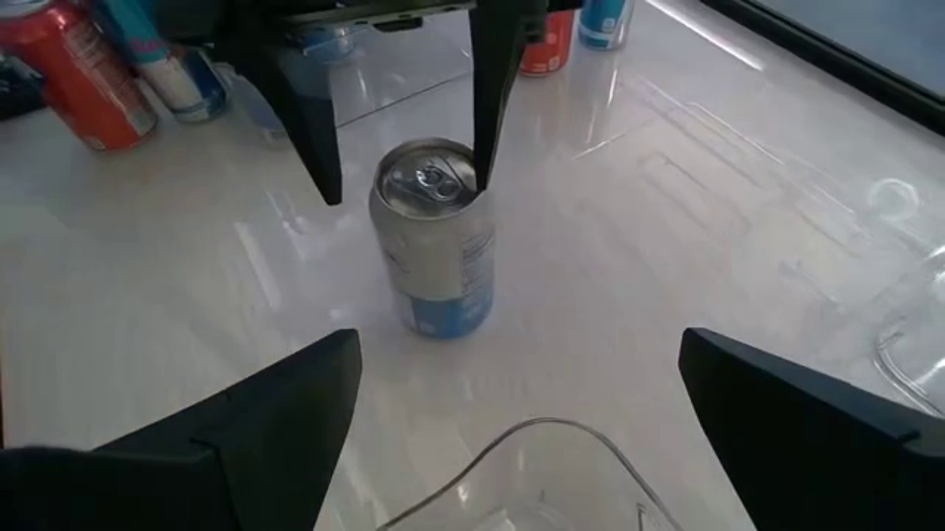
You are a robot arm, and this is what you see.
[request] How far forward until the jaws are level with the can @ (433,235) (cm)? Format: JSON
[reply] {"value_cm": 12.5}
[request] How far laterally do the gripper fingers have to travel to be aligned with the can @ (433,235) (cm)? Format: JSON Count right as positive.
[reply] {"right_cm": -3.4}
